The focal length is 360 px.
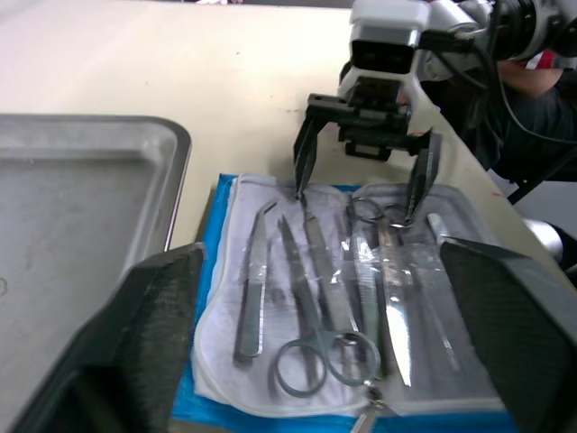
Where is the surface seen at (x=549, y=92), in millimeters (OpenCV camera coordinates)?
(624, -298, 844)

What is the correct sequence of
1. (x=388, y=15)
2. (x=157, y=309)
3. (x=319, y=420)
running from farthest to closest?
(x=388, y=15)
(x=319, y=420)
(x=157, y=309)

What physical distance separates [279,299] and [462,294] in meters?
0.113

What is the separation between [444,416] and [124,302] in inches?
5.73

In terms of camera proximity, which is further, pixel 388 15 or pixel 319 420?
pixel 388 15

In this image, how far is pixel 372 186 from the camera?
260mm

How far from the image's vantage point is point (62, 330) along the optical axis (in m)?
0.178

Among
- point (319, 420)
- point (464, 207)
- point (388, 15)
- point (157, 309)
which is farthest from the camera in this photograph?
point (464, 207)

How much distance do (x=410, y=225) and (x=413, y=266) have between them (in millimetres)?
36

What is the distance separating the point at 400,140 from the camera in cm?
26.9

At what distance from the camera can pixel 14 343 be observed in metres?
0.174

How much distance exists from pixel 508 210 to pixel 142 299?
0.265m

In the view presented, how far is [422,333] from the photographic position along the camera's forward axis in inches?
6.98

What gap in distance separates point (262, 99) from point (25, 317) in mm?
284

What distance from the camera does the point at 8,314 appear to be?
0.610ft

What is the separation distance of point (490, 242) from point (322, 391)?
14.7 cm

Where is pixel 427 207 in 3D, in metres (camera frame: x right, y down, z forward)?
(0.097, -0.007, 0.250)

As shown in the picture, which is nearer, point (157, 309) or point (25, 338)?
point (157, 309)

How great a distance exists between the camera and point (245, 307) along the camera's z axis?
0.185m

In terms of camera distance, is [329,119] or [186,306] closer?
[186,306]

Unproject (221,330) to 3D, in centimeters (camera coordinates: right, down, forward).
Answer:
(-3.3, 5.6, 17.4)

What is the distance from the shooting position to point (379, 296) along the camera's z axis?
0.632ft

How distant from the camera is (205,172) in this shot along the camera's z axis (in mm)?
277
